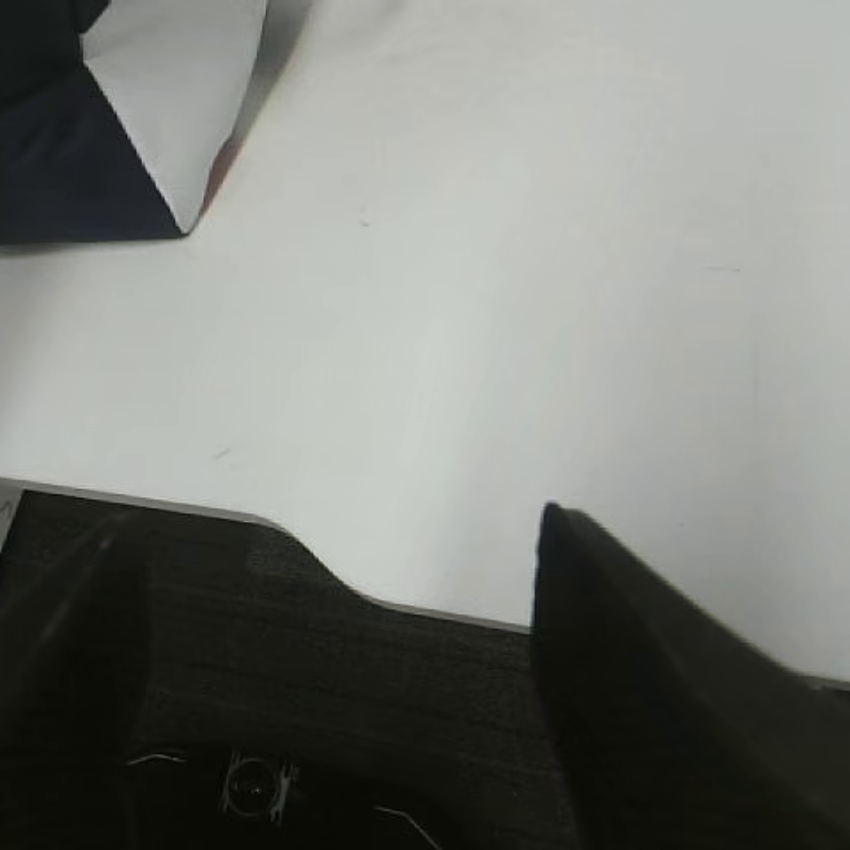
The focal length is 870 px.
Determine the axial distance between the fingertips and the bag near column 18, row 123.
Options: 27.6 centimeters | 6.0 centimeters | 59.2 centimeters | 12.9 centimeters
27.6 centimeters

